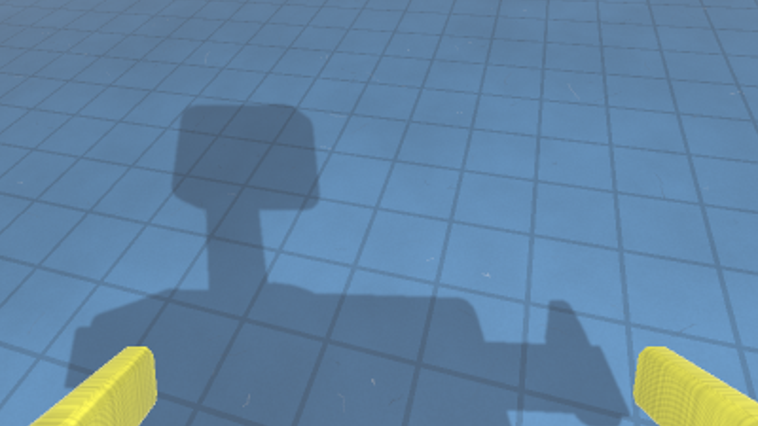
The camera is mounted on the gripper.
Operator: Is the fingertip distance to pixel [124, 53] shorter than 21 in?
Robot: Yes.
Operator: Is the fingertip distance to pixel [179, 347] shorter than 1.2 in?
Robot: No.
